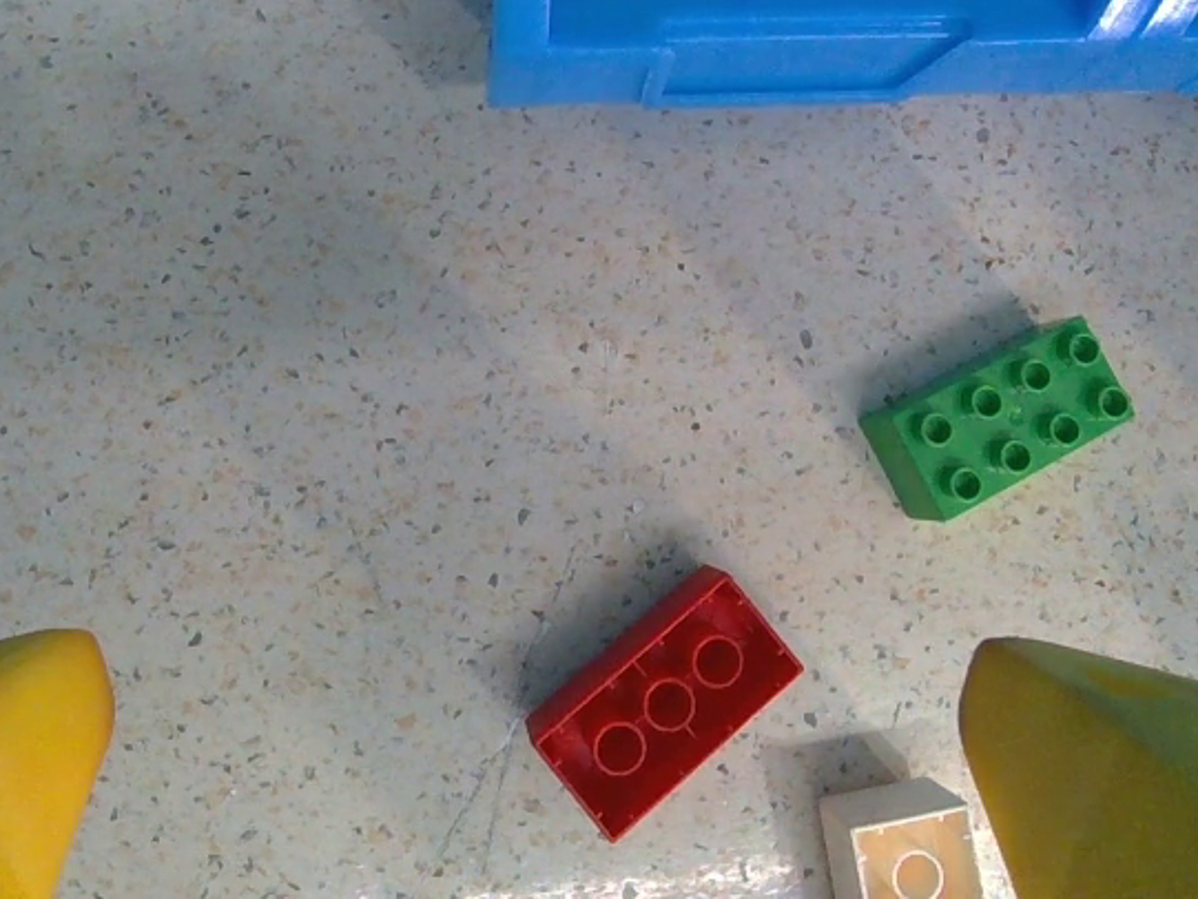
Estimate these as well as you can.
Operator: left or right: which way must the green lego located at (1039, 399) shift to be centred horizontally in the frame?
Robot: left
Operator: If the red lego located at (685, 678) is your reference, is the green lego located at (1039, 399) up or down in this image?
Robot: up
Operator: Is the width of the green lego located at (1039, 399) shorter than 8 centimetres? (yes/no)
Robot: Yes.
Operator: Compared with the red lego located at (685, 678), which side is the green lego located at (1039, 399) on in the image, left or right?
Robot: right
Operator: From this view, does the red lego located at (685, 678) appear narrower than 1 centimetre? (yes/no)
Robot: No.
